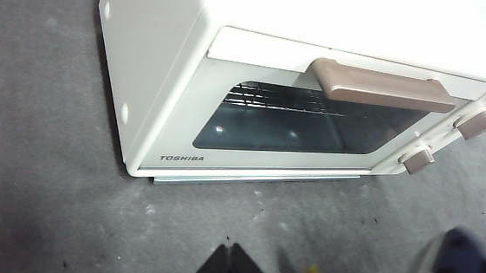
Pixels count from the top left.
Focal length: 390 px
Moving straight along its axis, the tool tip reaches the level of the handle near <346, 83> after 5.9 inches.
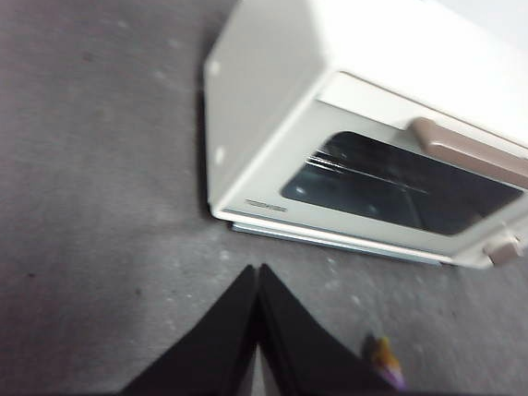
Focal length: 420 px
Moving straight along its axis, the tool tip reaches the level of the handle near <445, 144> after 6.3 inches.
